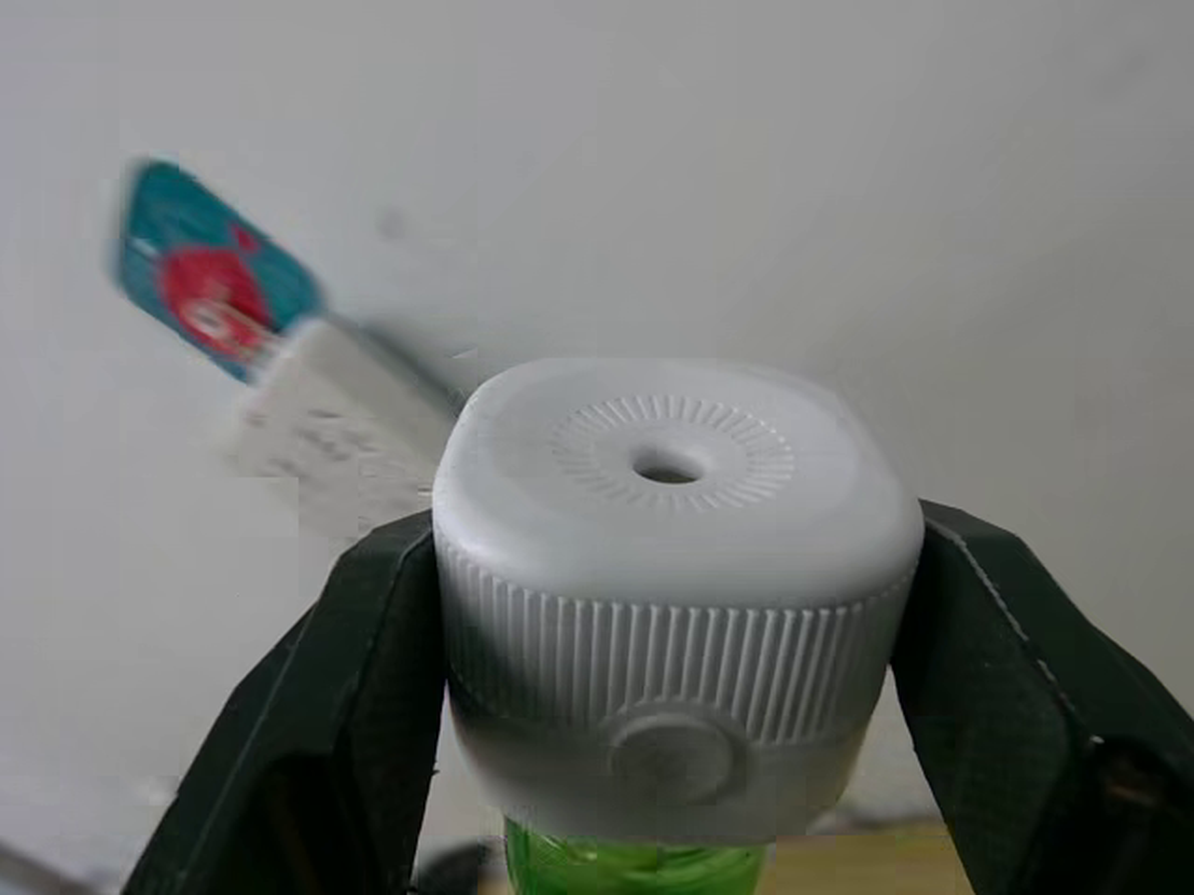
Q: How far does the camera sit from the mosquito repellent heater seen at <676, 578> in centimeters?
A: 6.8
Q: Hey, how wide's the mosquito repellent heater seen at <676, 578> in centimeters?
A: 4.8
